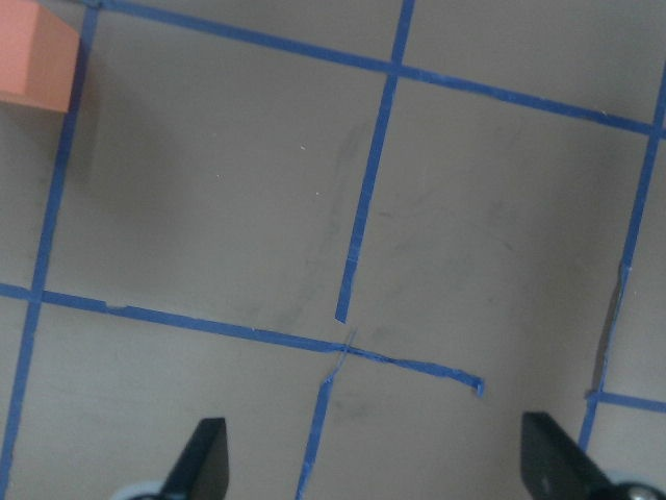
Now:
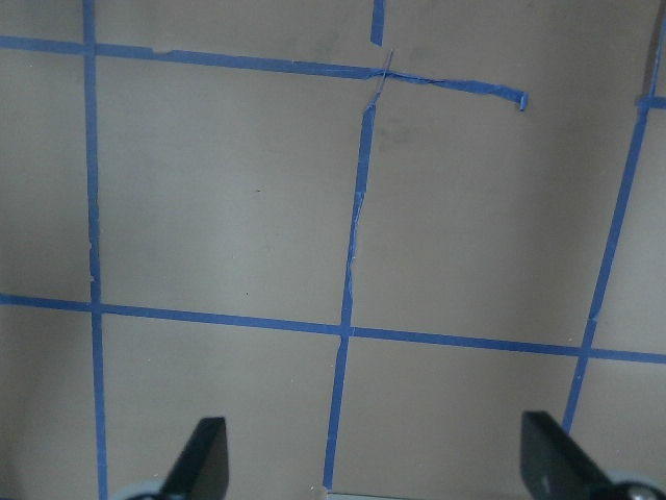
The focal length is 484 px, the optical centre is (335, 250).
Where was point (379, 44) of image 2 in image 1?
[343, 321]
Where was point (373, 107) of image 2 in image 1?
[330, 380]
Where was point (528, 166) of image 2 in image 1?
[481, 449]
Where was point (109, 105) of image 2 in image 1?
[48, 353]
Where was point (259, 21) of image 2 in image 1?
[224, 288]
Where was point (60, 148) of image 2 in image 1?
out of view
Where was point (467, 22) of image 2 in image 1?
[430, 310]
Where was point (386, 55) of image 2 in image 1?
[349, 332]
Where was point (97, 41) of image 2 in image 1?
[46, 288]
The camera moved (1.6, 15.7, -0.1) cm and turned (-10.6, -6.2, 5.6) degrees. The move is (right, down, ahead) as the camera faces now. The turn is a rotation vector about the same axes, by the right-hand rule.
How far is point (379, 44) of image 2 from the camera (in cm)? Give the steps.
In image 1: (343, 321)
Lens distortion: small
With the camera's turn undone = (343, 321) rotated by (10.6, 6.2, -5.6) degrees = (398, 228)
Parallax in y = 228 - 44 = 184 px
Pixels from centre = 228 - 250 = -22 px
Depth = (focal length · move down - pixels from centre · move ahead) / parallax = (484 · 15.7 - (-22) · (-0.1)) / 184 = (7598.8 - 2.2) / 184 = 7596.6 / 184 = 41.3 cm
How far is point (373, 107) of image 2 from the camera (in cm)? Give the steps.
In image 1: (330, 380)
Lens distortion: small
With the camera's turn undone = (330, 380) rotated by (10.6, 6.2, -5.6) degrees = (390, 285)
Parallax in y = 285 - 107 = 178 px
Pixels from centre = 285 - 250 = 35 px
Depth = (focal length · move down - pixels from centre · move ahead) / parallax = (484 · 15.7 - 35 · (-0.1)) / 178 = (7598.8 - (-3.5)) / 178 = 7602.3 / 178 = 42.7 cm
